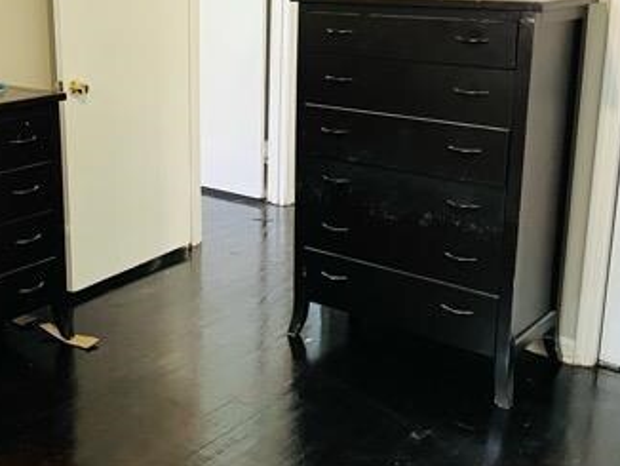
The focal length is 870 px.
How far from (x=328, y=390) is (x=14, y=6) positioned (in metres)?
1.88

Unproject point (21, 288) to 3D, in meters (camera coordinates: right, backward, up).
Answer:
(-1.01, -3.00, -0.20)

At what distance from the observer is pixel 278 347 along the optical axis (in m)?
3.30

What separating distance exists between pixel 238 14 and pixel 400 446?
285cm

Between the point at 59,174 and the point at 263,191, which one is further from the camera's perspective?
the point at 263,191

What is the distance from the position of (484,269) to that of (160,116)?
169cm

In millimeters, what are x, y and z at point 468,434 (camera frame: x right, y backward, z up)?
(472, -2785, -606)

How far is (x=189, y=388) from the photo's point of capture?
9.69ft

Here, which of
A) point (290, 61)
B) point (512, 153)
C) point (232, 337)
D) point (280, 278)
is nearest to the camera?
point (512, 153)

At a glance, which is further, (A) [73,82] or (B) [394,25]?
(A) [73,82]

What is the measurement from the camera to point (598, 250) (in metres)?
3.15

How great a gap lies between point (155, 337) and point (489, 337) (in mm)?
1229

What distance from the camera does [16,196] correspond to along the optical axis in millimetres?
2903

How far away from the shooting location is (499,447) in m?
2.73

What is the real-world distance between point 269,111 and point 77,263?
5.62 ft

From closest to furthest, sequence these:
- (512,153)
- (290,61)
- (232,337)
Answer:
(512,153)
(232,337)
(290,61)

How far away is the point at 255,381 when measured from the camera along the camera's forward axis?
3.03 meters

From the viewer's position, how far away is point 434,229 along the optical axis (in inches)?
115

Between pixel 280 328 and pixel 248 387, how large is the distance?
50 centimetres

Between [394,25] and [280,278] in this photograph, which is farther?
[280,278]

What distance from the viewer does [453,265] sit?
292 centimetres

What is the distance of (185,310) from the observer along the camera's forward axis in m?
3.58

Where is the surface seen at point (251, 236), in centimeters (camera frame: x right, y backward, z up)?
(-30, -451, -2)
